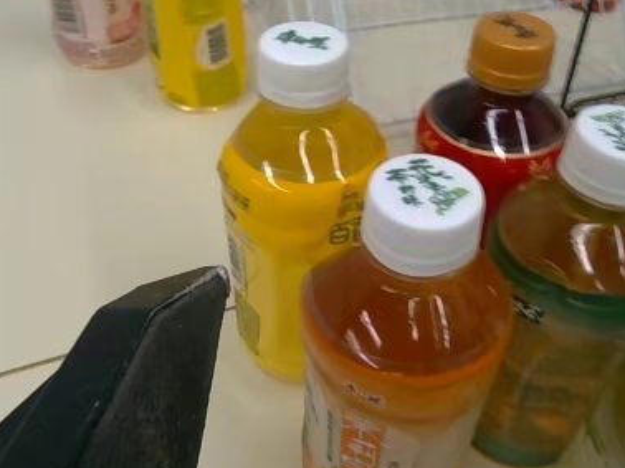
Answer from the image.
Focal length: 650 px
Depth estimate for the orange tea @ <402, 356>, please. The orange tea @ <402, 356> sits about 172 millimetres away.
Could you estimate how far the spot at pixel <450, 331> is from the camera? Somewhere near 172 millimetres.
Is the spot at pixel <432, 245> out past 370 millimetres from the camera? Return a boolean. false
